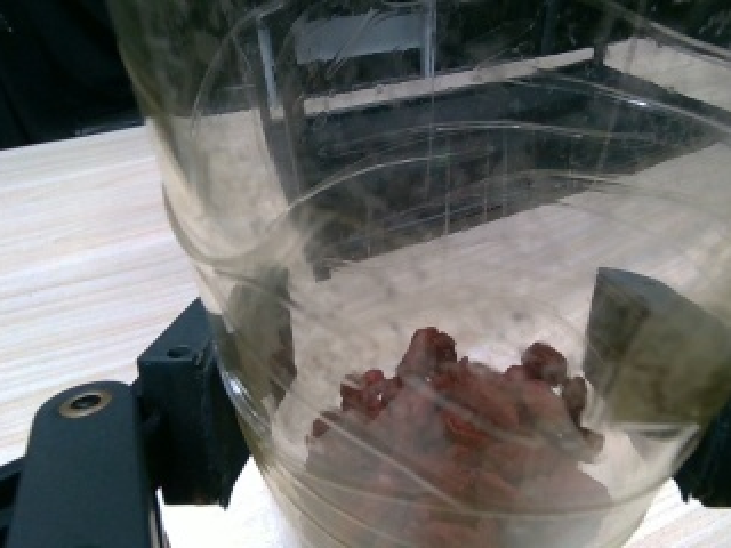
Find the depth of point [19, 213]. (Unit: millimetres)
Roughly 361 mm
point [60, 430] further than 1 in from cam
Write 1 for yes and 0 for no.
1
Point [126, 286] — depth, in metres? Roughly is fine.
Roughly 0.29 m
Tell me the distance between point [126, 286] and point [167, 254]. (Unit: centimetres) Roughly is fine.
Roughly 3 cm
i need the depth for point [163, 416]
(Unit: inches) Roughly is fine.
Roughly 3 in
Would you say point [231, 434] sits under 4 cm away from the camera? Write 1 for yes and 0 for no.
0
